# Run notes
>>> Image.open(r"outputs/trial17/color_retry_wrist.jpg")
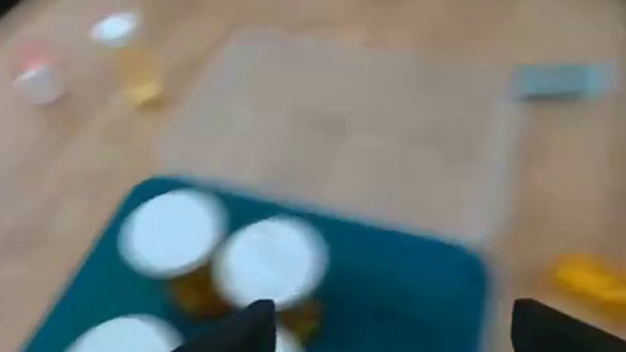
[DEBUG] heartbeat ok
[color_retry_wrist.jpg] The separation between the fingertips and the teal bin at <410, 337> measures 0.159m.
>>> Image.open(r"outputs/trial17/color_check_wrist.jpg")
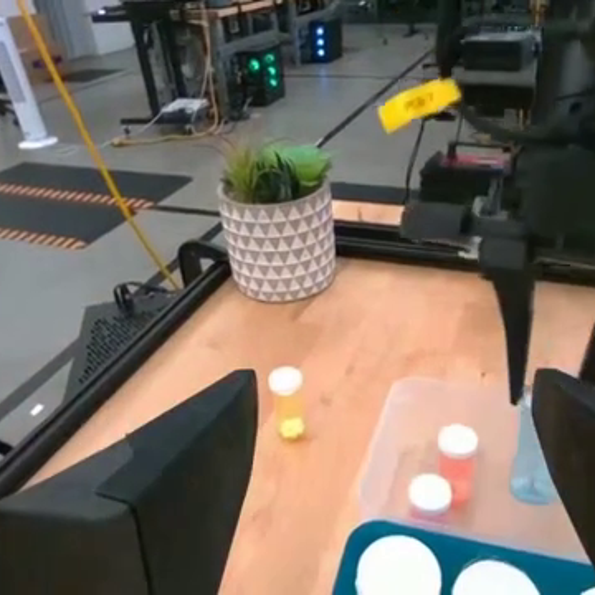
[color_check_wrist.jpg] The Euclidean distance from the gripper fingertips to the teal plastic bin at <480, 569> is 0.220m.
